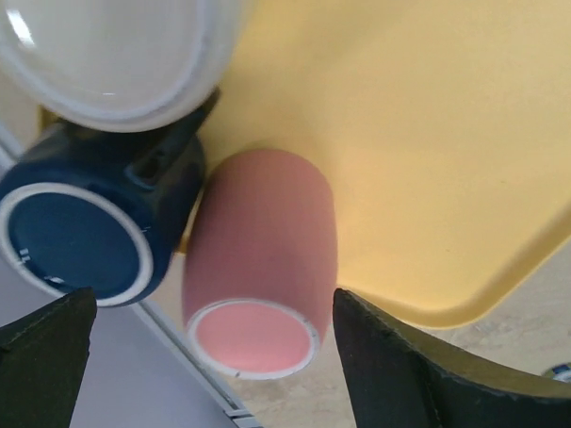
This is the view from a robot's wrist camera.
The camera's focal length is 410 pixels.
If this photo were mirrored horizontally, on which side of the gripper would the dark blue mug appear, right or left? right
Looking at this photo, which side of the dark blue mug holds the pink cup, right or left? right
